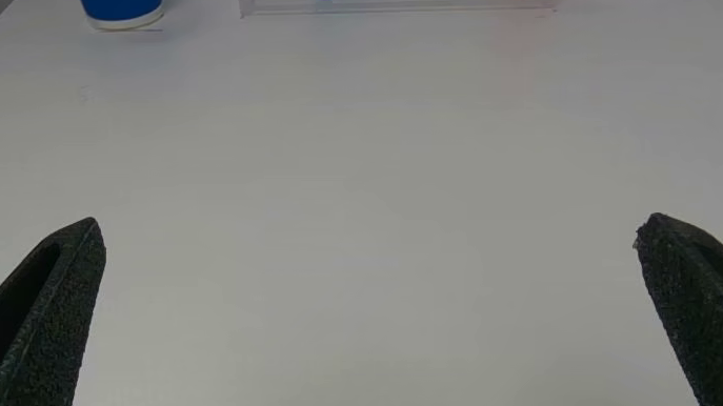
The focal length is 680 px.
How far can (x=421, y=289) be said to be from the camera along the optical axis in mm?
293

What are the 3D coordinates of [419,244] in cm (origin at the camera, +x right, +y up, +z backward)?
(2.6, -2.0, -31.7)

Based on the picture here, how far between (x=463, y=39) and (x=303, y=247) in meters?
0.238

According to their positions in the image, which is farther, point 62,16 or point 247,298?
point 62,16

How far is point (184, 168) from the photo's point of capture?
1.198 ft

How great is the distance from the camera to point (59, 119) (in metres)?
0.409

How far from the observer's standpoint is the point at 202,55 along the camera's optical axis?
47.3 cm

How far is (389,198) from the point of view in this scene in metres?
0.343

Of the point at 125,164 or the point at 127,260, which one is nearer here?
the point at 127,260

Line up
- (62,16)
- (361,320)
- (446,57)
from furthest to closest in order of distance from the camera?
(62,16), (446,57), (361,320)

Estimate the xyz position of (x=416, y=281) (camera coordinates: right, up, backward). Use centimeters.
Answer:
(2.4, -3.5, -29.8)

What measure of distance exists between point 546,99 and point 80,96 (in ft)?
0.951

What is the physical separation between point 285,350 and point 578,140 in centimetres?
21.1

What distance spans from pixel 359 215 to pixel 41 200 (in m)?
0.166

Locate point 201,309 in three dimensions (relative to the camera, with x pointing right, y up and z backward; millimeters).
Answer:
(-68, -46, -285)

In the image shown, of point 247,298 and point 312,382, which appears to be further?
point 247,298

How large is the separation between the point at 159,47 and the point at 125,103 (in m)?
0.078

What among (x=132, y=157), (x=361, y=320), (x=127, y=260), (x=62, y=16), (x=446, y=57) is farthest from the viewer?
(x=62, y=16)

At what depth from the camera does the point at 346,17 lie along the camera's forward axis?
519 millimetres

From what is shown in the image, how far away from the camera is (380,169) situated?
36.3 cm

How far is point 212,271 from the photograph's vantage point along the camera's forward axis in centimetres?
30.2

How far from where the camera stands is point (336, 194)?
347 mm
